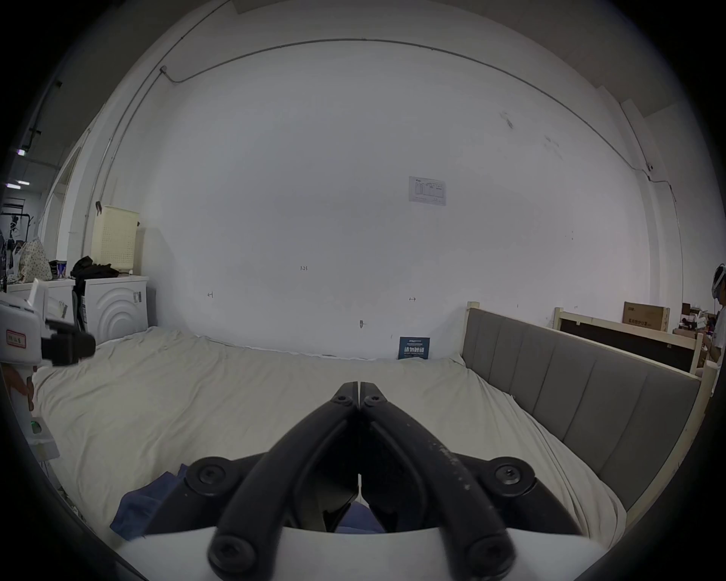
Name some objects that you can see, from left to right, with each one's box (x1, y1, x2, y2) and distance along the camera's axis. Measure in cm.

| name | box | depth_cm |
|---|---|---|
| dark blue sign | [398, 337, 430, 359] | 117.3 |
| white paper sheet | [409, 176, 446, 206] | 112.9 |

